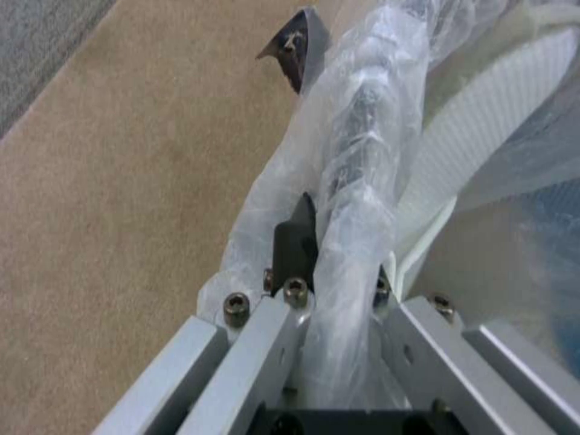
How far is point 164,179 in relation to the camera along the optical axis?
452mm

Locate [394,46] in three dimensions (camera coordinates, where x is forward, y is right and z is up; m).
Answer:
(0.119, 0.043, 0.053)

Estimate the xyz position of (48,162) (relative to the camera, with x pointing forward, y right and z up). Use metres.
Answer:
(0.441, -0.367, 0.065)

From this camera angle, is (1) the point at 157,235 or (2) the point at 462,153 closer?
(2) the point at 462,153

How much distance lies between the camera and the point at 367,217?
0.105 m

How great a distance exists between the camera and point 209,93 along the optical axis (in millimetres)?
493

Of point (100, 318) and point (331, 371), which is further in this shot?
point (100, 318)

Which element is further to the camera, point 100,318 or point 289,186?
point 100,318

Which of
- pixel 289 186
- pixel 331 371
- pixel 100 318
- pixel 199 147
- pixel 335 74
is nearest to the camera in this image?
pixel 331 371

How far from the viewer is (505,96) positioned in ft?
0.484

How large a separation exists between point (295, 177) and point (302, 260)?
0.045 metres

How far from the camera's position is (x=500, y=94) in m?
0.147

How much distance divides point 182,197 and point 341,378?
406 millimetres

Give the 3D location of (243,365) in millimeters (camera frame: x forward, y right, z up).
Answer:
(72, -11, -27)

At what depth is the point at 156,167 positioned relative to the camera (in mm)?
455

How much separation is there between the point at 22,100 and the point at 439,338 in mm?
679

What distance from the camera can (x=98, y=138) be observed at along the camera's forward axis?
0.456 meters

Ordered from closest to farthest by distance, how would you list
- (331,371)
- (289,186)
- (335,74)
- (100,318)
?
(331,371)
(335,74)
(289,186)
(100,318)

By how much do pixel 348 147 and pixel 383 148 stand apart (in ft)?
0.044

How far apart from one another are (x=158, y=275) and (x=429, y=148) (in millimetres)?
384

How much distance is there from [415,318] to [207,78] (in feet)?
1.621

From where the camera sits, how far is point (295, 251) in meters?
0.117

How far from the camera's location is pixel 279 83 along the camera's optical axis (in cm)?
51.7
